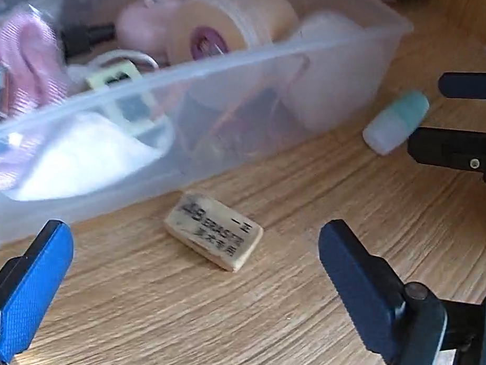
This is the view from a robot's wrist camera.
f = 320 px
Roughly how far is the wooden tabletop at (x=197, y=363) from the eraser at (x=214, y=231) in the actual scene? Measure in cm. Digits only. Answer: 5.9
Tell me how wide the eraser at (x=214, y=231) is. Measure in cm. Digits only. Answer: 2.5
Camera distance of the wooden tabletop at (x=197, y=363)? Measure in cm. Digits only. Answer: 10.7
